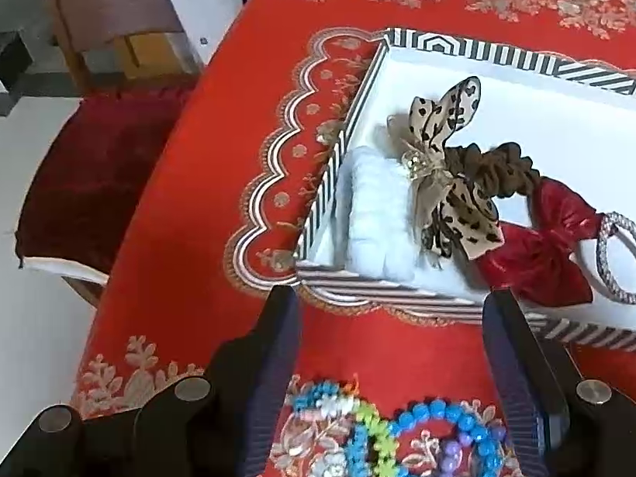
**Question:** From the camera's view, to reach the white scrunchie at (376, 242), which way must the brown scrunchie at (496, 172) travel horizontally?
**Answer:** left

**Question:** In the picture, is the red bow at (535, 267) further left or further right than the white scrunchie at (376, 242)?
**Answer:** right

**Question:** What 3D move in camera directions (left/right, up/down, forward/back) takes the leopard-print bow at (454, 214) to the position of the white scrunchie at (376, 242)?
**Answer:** left by 1.8 in / down by 0.6 in / back by 0.6 in

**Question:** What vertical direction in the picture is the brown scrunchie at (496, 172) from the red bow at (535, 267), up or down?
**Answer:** up

